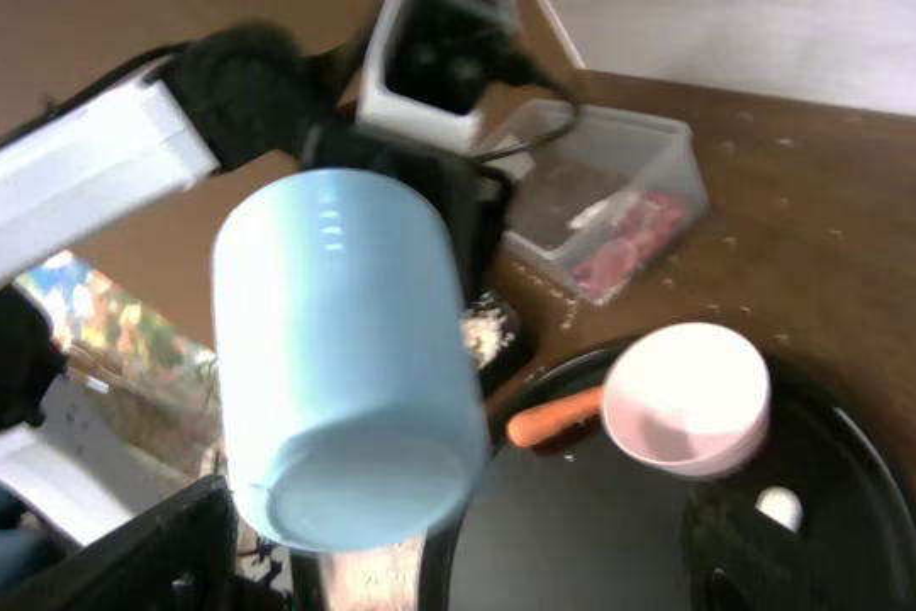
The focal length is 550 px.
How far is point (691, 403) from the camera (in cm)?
44.3
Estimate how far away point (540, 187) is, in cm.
80.7
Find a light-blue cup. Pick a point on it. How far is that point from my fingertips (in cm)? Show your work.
Where the fingertips would meet: pixel (448, 507), depth ≈ 9.5 cm
Light-blue cup: pixel (358, 433), depth ≈ 12.9 cm
Forward = object depth − fingertip depth = 12.9 − 9.5 = 3.4 cm
Right of the fingertips ≈ -2.1 cm
Down from the fingertips ≈ -0.5 cm
Straight-line distance = √(forward² + right² + down²) = √(3.4² + (-2.1)² + (-0.5)²) = 4.0 cm
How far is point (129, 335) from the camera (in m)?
2.484
